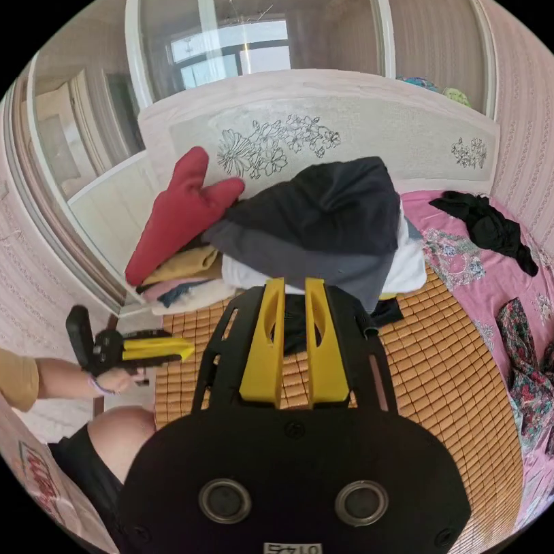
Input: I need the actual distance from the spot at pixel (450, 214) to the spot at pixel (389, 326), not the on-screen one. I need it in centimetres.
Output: Straight line: 73 cm.
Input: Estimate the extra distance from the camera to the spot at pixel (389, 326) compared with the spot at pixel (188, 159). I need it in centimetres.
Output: Approximately 10 cm.
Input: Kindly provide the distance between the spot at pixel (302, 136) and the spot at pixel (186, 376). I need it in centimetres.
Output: Best guess: 78 cm.
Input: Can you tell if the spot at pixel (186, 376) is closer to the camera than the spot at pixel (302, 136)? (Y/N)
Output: Y
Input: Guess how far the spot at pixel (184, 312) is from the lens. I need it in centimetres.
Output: Roughly 53 cm.
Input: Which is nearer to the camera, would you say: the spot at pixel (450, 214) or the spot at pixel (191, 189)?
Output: The closer one is the spot at pixel (191, 189).
